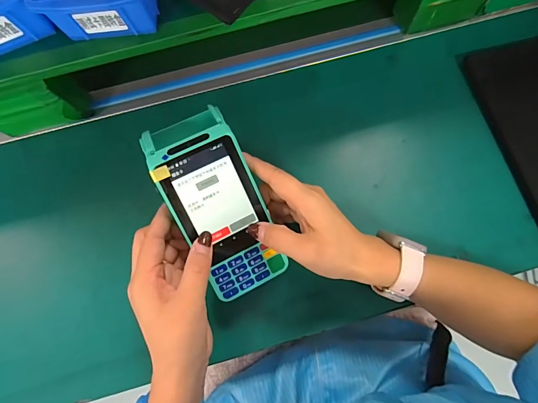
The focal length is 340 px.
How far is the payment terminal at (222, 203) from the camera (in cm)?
31.5
